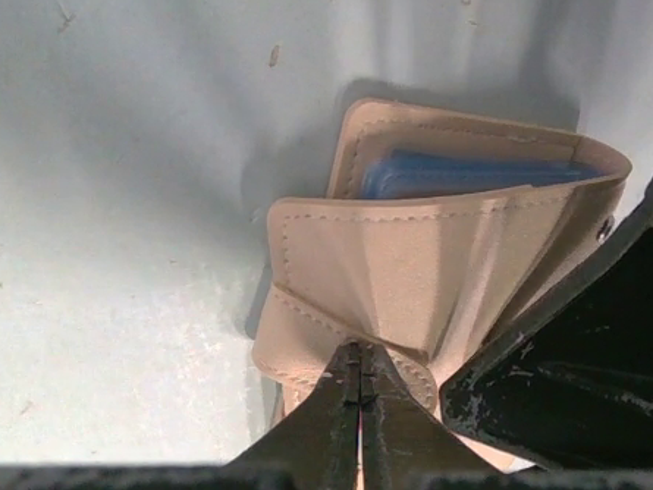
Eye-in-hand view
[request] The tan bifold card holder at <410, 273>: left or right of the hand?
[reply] Right
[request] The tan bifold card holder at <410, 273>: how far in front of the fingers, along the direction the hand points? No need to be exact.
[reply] 1 cm
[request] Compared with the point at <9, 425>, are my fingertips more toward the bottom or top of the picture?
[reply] Top
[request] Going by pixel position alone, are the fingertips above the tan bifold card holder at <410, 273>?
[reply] No
